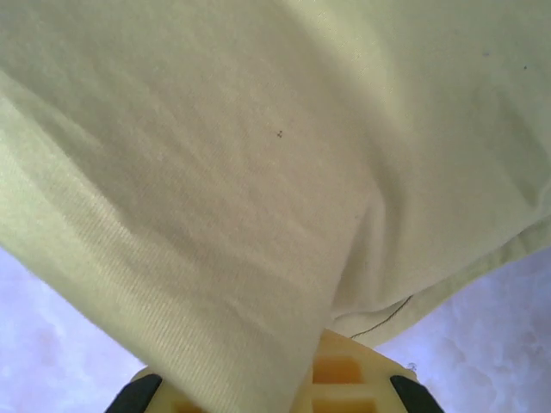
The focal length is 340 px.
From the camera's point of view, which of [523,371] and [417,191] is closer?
[417,191]

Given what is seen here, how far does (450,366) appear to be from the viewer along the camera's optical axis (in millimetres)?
187

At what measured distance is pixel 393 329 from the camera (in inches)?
6.91

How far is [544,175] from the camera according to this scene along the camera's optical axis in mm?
140

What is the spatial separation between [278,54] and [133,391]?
0.377ft

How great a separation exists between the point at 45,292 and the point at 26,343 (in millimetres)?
31

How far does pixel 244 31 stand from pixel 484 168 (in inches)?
4.36

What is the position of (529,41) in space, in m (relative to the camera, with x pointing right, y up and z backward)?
(0.099, 0.066, -0.131)

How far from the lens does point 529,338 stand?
0.185 meters

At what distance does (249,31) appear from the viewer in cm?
12.4

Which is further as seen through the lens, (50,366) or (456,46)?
(50,366)

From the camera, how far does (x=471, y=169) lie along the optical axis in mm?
139

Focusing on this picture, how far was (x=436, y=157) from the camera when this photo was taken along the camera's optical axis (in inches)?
5.37

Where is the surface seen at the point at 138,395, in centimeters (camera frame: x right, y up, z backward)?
(-2.4, -3.3, -5.9)

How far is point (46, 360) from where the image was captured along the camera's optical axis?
0.560 feet

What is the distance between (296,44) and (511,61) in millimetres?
85

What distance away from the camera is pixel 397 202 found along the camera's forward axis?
137mm

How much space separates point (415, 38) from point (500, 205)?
7.7cm

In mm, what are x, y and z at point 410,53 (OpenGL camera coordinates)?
(52, 60, -129)

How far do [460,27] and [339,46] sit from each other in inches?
1.85
